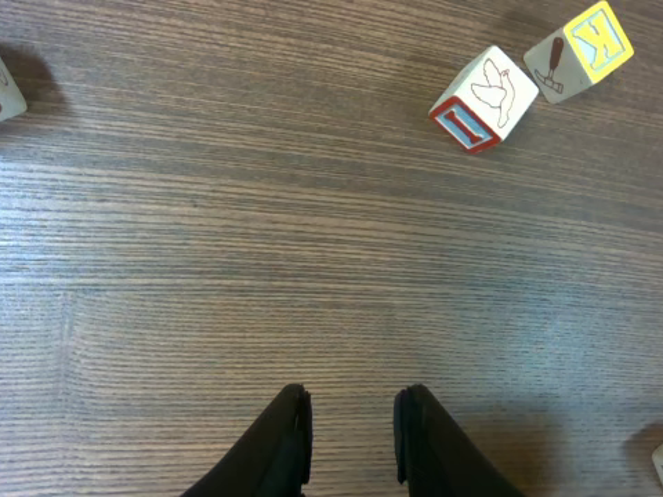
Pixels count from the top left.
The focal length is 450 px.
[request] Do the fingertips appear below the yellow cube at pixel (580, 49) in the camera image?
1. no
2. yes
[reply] 2
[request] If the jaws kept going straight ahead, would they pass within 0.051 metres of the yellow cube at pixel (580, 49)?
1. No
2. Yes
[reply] 1
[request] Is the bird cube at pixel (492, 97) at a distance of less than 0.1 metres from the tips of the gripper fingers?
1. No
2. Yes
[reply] 1
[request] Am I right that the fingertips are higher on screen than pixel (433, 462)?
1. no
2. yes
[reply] 2
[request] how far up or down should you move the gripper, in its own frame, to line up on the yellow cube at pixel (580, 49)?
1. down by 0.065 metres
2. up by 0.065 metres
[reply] 2
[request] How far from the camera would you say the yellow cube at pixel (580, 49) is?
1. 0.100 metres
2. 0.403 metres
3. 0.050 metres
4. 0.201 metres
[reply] 4
